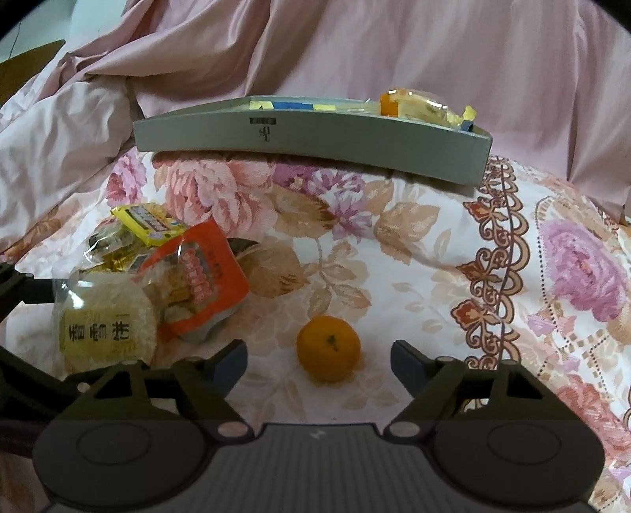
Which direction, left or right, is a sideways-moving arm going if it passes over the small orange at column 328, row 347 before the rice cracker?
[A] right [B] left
B
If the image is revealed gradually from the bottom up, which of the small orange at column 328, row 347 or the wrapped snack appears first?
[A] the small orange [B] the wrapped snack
A
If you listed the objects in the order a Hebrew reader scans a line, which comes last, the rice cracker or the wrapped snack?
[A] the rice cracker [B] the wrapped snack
A
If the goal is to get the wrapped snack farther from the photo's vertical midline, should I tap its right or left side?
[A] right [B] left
B
